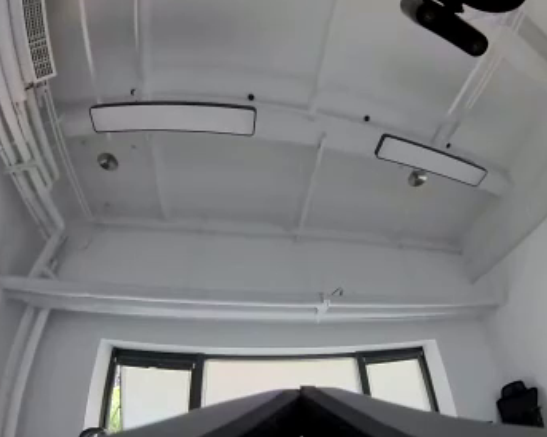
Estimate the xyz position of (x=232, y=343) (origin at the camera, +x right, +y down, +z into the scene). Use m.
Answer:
(-0.393, 1.105, 1.951)

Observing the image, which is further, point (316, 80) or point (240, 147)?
point (240, 147)

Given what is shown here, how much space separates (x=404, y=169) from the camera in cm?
248.3

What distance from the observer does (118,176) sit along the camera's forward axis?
8.057 feet

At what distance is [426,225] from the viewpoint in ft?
9.775

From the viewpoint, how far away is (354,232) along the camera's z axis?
10.016 feet

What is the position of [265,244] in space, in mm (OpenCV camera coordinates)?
(-92, 292, 2703)

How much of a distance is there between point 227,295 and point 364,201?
191.5 cm

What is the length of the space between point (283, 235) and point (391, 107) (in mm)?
1768

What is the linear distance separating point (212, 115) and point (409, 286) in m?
2.674

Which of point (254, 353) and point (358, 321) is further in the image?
point (358, 321)

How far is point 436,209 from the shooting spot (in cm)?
280.9

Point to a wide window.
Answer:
(265,381)

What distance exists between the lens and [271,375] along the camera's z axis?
6.747 feet

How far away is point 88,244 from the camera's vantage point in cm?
237.0

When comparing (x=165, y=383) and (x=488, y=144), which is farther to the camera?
(x=488, y=144)

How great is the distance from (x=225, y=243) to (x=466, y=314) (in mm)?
3111

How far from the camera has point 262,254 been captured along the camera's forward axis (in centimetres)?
259.8
